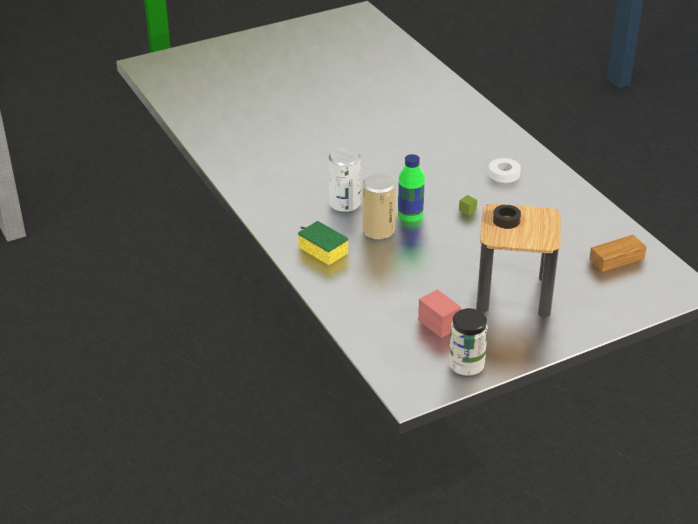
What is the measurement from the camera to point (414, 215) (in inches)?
100.25

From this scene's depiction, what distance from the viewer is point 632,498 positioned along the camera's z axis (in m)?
3.023

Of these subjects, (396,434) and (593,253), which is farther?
(396,434)

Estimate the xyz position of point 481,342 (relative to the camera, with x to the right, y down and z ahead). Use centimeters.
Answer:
(22.9, 14.0, 214.1)

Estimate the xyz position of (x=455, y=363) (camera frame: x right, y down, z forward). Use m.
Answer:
(0.188, 0.179, 2.174)

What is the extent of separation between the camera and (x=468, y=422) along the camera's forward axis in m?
3.231

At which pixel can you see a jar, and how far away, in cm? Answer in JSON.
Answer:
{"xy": [468, 341], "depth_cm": 213.1}

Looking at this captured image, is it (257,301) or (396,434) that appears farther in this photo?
(257,301)

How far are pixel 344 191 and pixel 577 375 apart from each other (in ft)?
3.716

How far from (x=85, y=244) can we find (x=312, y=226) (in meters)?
1.567

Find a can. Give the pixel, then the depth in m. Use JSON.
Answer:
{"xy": [345, 179], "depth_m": 2.528}

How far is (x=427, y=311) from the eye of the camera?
2270 millimetres

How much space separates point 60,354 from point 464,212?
1.409 m

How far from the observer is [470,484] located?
10.042 feet

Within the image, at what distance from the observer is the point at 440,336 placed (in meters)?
2.268

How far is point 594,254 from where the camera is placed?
2.426m

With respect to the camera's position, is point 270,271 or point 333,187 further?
point 270,271

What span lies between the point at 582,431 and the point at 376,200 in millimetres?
1092

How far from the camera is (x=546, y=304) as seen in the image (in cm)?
229.2
